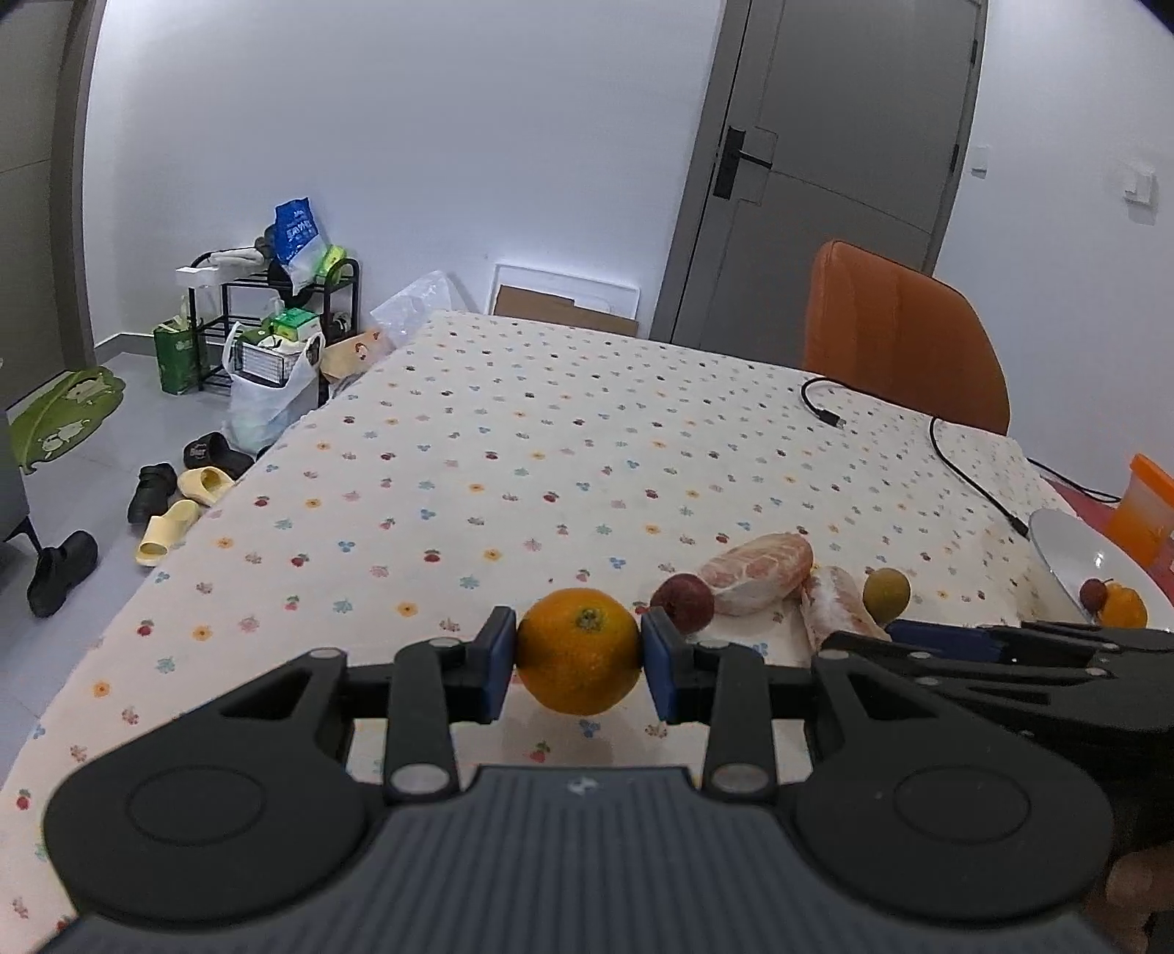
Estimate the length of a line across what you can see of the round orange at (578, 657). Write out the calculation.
Real size ≈ 3.5 cm
Edge pixels: (578, 588), (578, 716)
Apparent size = 716 - 588 = 128 px
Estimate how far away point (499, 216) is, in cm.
153.2
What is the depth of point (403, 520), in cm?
23.7
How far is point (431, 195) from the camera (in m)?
1.500
